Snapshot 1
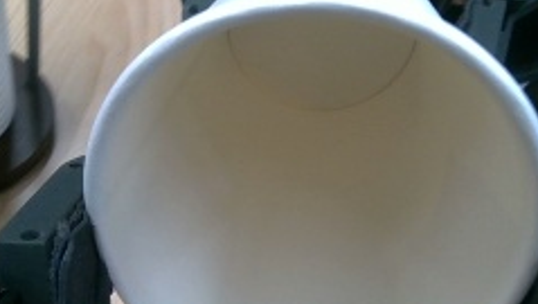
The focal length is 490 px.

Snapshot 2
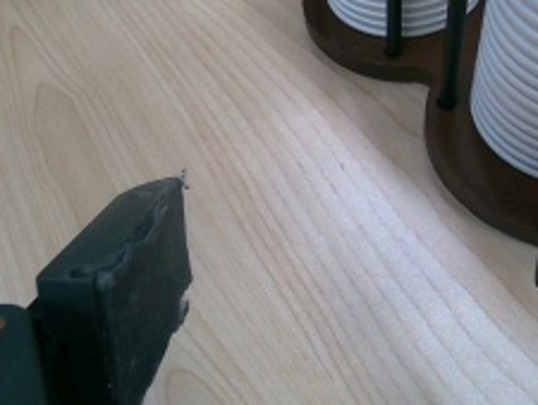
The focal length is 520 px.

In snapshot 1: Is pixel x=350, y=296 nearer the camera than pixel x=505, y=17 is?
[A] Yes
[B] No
[A] Yes

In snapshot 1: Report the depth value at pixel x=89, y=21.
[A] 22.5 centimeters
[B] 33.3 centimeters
[B] 33.3 centimeters

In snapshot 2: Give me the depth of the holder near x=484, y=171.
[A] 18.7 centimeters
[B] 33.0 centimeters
[A] 18.7 centimeters

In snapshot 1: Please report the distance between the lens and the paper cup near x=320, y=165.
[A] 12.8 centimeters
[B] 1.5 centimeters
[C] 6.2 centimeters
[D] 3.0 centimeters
[A] 12.8 centimeters

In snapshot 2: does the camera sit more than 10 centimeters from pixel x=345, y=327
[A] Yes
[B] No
[A] Yes

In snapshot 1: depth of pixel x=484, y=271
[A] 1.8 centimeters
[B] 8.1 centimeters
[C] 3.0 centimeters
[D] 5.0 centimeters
[B] 8.1 centimeters

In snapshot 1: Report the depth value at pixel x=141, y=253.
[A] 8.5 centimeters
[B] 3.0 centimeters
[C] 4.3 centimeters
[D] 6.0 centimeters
[A] 8.5 centimeters

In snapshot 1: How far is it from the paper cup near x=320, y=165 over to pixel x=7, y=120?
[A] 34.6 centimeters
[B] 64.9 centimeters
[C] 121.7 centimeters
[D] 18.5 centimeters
[D] 18.5 centimeters

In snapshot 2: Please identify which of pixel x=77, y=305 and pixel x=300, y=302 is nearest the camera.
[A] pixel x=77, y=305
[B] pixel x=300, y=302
[A] pixel x=77, y=305

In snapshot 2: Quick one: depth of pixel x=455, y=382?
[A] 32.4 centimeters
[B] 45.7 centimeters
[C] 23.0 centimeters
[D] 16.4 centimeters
[D] 16.4 centimeters

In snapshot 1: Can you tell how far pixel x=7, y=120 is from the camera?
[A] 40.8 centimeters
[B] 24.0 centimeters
[B] 24.0 centimeters

